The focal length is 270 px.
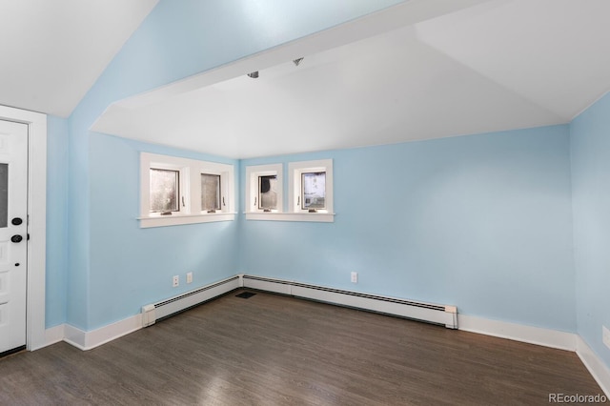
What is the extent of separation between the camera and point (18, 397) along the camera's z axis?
6.07ft

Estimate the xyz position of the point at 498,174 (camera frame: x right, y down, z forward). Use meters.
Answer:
(1.90, -0.28, 2.66)

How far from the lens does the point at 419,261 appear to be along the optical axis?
3023mm

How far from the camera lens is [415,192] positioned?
10.00 feet

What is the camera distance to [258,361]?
7.42 feet

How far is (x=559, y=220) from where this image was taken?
2.44 meters

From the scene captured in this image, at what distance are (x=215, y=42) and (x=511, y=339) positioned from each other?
3446 millimetres

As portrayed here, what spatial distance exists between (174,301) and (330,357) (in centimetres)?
198

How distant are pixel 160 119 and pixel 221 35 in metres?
1.53

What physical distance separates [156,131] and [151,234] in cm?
115

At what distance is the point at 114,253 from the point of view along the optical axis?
107 inches

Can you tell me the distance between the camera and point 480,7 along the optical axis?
4.43ft

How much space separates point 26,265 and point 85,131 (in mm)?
1316

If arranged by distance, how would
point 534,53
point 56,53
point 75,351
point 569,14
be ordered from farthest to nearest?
point 75,351
point 56,53
point 534,53
point 569,14

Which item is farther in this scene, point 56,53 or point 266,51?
point 56,53

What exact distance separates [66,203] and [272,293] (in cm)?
262

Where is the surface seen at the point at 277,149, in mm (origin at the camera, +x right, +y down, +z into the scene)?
(-366, -725, 3654)

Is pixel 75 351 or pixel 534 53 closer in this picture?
pixel 534 53

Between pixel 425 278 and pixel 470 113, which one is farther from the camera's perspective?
pixel 425 278

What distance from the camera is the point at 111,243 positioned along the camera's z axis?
2695 mm

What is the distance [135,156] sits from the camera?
9.53ft

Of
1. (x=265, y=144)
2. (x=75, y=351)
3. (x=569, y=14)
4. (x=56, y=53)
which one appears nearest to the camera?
(x=569, y=14)

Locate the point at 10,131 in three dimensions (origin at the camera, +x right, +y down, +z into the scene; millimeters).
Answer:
(-2559, -626, 2361)
